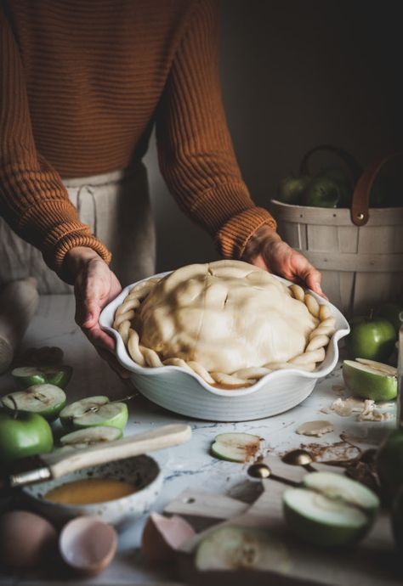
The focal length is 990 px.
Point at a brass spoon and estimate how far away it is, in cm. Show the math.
Location: (267, 474)
Edge pixels: (248, 468), (297, 485)
Size in the image = sqrt((297 - 248)**2 + (485 - 468)**2) = 52 px
Physical size ~ 5.1 cm
Depth = focal length * physical size / size in the image = 990 * 5.1 / 52 = 97.1 cm
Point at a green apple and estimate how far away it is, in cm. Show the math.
Location: (330, 509)
Edge pixels: (283, 506), (376, 512)
Size in the image = sqrt((376 - 283)**2 + (512 - 506)**2) = 93 px
Physical size ~ 7.8 cm
Depth = focal length * physical size / size in the image = 990 * 7.8 / 93 = 83.0 cm
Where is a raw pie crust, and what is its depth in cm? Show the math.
Location: (224, 323)
Edge pixels: (115, 317), (334, 330)
Size in the image = sqrt((334 - 115)**2 + (330 - 317)**2) = 219 px
Physical size ~ 24.7 cm
Depth = focal length * physical size / size in the image = 990 * 24.7 / 219 = 111.7 cm
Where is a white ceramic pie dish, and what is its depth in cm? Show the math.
Location: (222, 400)
Edge pixels: (120, 363), (331, 371)
Size in the image = sqrt((331 - 120)**2 + (371 - 363)**2) = 211 px
Physical size ~ 22.6 cm
Depth = focal length * physical size / size in the image = 990 * 22.6 / 211 = 106.0 cm
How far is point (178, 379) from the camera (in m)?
1.028
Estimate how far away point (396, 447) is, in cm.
88.1
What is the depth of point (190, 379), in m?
1.019
